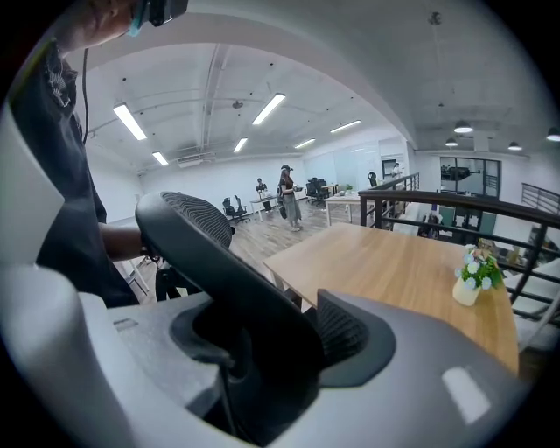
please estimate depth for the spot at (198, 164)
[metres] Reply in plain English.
Depth: 4.91m.
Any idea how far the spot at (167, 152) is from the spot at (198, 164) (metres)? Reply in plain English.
My estimate is 1.37m.
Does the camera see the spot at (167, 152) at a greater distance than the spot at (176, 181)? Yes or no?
no
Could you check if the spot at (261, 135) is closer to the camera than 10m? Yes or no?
yes
